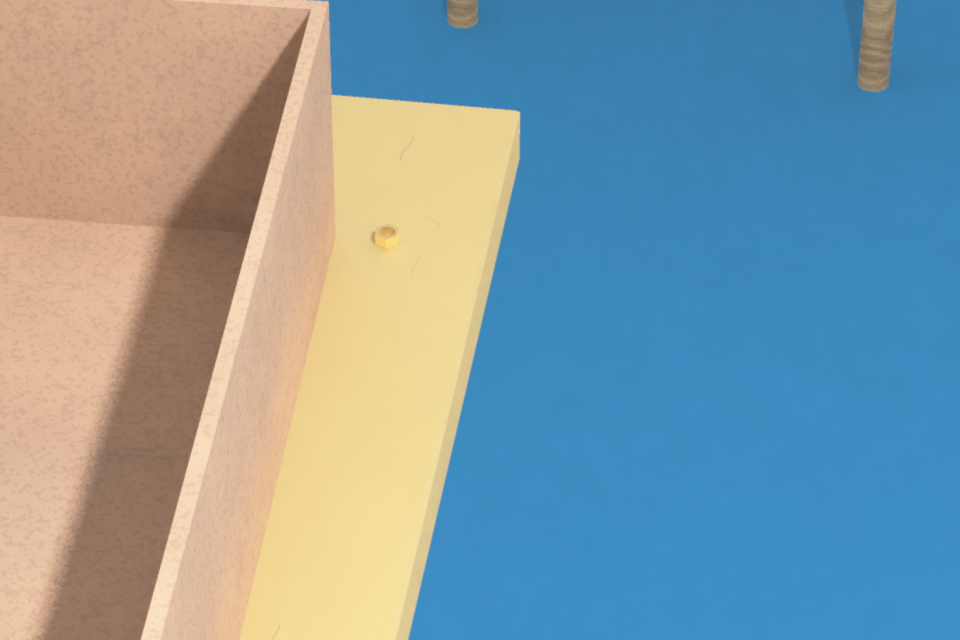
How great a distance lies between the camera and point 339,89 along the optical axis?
121.16 inches

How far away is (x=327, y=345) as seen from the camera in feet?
4.677

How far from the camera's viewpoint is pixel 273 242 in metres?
1.304

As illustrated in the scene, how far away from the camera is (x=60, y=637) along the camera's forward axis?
128.6 centimetres

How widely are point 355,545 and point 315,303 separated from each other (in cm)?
14.2

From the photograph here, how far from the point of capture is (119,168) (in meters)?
1.466

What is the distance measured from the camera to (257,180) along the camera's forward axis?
1.462 metres

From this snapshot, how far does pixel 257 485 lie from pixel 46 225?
229mm

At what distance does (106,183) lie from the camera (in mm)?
1472

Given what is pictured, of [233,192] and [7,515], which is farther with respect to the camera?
[233,192]

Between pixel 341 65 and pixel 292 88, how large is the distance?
69.01 inches

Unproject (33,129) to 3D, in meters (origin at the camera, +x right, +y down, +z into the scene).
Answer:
(-0.188, -0.080, 1.458)

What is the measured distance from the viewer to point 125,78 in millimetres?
1436

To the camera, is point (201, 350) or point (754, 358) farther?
point (754, 358)

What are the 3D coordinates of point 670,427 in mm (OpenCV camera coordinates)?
(150, 84, 2717)

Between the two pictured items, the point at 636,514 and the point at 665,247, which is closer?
the point at 636,514

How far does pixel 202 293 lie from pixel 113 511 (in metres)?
0.139

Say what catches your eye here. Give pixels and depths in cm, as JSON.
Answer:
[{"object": "nut", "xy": [386, 232], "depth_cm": 148.2}]
